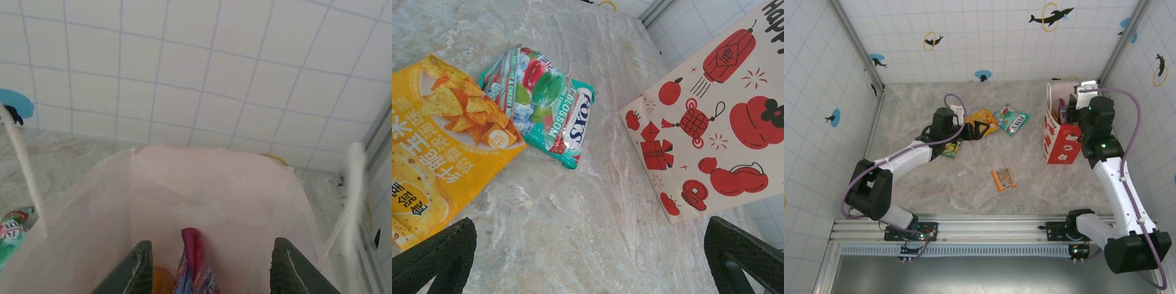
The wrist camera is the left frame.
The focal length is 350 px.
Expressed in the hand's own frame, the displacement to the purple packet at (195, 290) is 0.011 metres left, 0.133 metres down and 0.098 metres forward.
